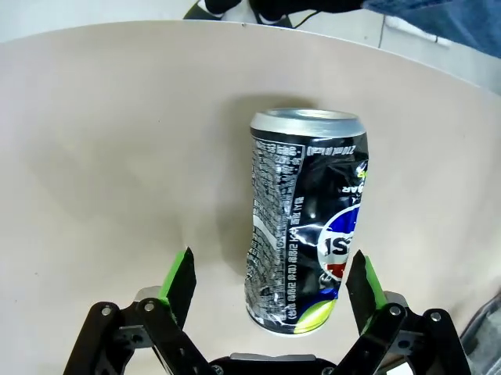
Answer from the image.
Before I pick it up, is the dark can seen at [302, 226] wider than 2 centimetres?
yes
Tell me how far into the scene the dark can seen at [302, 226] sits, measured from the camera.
122 millimetres
